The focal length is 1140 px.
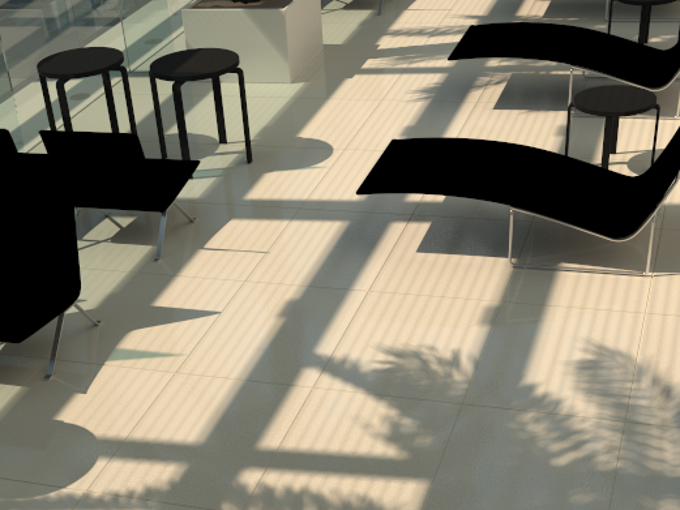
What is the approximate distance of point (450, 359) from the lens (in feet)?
20.9

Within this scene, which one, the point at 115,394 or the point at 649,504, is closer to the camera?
the point at 649,504

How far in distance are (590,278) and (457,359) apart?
4.02ft

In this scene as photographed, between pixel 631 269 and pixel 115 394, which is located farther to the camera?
pixel 631 269

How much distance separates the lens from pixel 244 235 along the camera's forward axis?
8.03m

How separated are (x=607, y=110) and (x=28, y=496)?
15.8 feet

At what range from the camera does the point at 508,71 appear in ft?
35.3

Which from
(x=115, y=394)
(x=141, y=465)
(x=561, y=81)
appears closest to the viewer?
(x=141, y=465)

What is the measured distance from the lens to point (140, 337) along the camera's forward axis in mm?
6824

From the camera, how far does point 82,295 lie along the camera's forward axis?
7366 millimetres

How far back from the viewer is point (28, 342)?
22.5ft

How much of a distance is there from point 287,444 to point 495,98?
5181 millimetres

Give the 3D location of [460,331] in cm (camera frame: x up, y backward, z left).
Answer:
(-45, -665, -69)

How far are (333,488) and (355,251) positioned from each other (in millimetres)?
2583

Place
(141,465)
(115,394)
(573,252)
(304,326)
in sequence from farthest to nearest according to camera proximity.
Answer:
(573,252) → (304,326) → (115,394) → (141,465)

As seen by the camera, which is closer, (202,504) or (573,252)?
(202,504)

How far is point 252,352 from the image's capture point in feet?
21.6

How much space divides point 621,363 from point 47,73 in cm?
507

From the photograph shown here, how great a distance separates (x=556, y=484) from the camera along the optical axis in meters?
5.31

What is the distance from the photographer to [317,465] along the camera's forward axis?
18.2 ft

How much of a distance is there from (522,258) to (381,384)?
5.51 feet

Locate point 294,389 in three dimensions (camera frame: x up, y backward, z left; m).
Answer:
(-0.72, -6.19, 0.25)

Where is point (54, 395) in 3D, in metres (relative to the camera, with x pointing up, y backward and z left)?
(-0.77, -6.28, 1.60)
